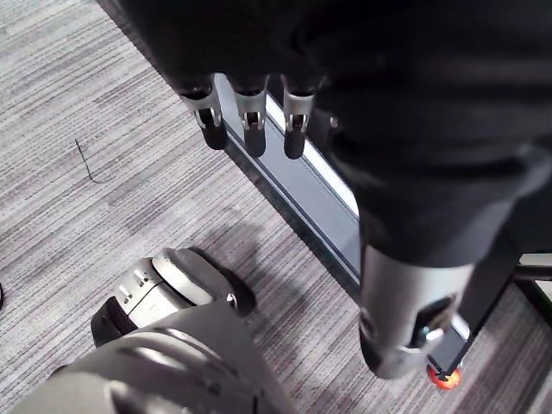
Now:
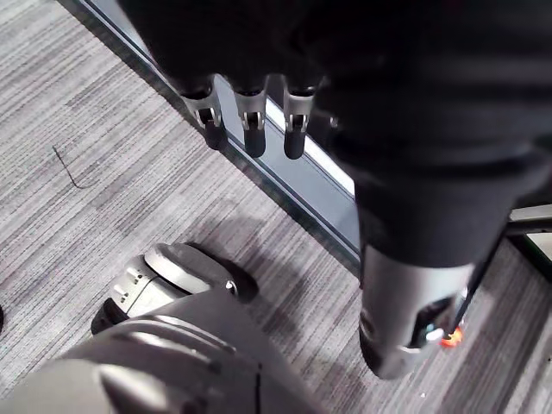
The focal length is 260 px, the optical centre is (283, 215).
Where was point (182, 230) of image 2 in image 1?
[188, 235]
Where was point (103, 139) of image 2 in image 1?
[124, 138]
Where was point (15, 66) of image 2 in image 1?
[49, 60]
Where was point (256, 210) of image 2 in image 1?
[263, 223]
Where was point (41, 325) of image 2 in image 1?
[38, 312]
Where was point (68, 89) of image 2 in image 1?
[98, 87]
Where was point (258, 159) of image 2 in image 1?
[271, 175]
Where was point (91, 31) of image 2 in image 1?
[127, 35]
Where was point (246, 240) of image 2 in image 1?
[249, 252]
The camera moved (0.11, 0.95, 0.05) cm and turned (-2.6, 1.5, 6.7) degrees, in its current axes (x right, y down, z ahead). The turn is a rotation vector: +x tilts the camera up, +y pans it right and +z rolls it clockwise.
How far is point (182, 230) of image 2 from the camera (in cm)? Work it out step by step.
In image 1: (188, 235)
Lens distortion: small
Without the rotation = (188, 235) rotated by (2.6, -1.5, -6.7) degrees = (183, 235)
Disparity in y = 235 - 230 = 5 px, too small to triangulate
Estimated depth ~ 53.5 cm
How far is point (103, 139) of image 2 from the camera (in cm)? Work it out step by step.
In image 1: (124, 138)
Lens distortion: small
Without the rotation = (124, 138) rotated by (2.6, -1.5, -6.7) degrees = (103, 144)
Disparity in y = 144 - 139 = 5 px, too small to triangulate
Estimated depth ~ 53.3 cm
